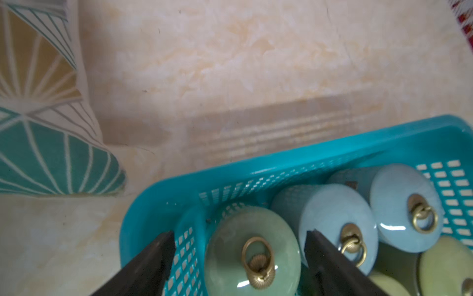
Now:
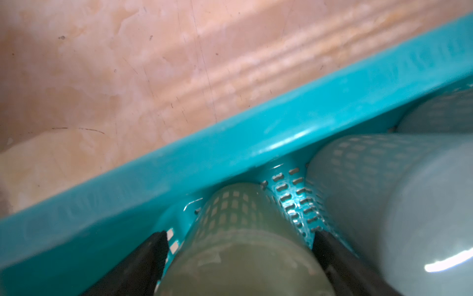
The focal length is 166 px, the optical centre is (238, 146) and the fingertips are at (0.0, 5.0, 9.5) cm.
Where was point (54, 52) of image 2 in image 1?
[136, 97]
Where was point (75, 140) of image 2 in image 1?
[131, 154]
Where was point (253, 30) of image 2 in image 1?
[259, 115]
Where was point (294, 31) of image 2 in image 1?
[281, 120]
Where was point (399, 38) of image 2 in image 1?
[331, 136]
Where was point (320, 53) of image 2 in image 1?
[294, 134]
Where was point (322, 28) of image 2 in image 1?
[295, 122]
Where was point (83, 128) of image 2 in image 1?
[140, 147]
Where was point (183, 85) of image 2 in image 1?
[214, 134]
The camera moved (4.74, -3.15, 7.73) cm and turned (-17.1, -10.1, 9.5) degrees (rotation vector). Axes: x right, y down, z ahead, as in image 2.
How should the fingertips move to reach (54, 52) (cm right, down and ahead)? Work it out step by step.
Same point in image 1: (136, 97)
Lens distortion: small
Corrected for the turn = (136, 97) rotated by (17.1, 10.1, -9.5) degrees = (153, 61)
Disparity in x = 153 - 54 = 99 px
Pixels from centre = 153 - 238 = -85 px
Depth = (focal length * move right - pixels from centre * move ahead) / disparity = (166 * 4.74 - (-85) * 7.73) / 99 = (786.84 - (-657.05)) / 99 = 1443.89 / 99 = 14.6 cm
Right of the camera ~ -16.3 cm
Down from the camera ~ -7.8 cm
From the fingertips = (right, down, depth) - fingertips = (-16.3, -7.8, 14.6) - (0.0, 5.0, 9.5) = (-16.3, -12.8, 5.1) cm
Between the fingers? no
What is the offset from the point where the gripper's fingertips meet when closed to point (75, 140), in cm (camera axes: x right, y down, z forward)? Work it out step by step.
Same point in image 1: (131, 154)
Lens distortion: small
Corrected for the turn = (131, 154) rotated by (17.1, 10.1, -9.5) degrees = (166, 119)
Disparity in x = 166 - 75 = 91 px
Pixels from centre = 166 - 238 = -72 px
Depth = (focal length * move right - pixels from centre * move ahead) / disparity = (166 * 4.74 - (-72) * 7.73) / 91 = (786.84 - (-556.56)) / 91 = 1343.4 / 91 = 14.8 cm
Right of the camera = (x - centre x) * depth / focal length = (75 - 238) * 14.8 / 166 = -14.5 cm
Down from the camera = (y - centre y) * depth / focal length = (140 - 146) * 14.8 / 166 = -0.5 cm
From the fingertips = (right, down, depth) - fingertips = (-14.5, -0.5, 14.8) - (0.0, 5.0, 9.5) = (-14.5, -5.5, 5.3) cm
Between the fingers? no
